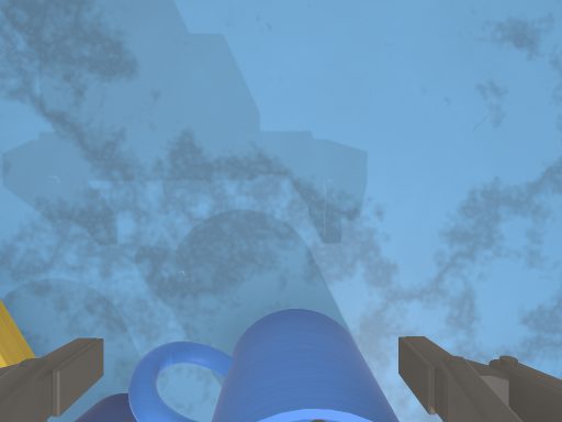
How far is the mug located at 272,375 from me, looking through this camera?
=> approximately 128 mm
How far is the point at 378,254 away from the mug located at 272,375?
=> approximately 99 mm
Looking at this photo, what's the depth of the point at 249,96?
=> approximately 199 mm
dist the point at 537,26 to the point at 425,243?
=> approximately 136 mm
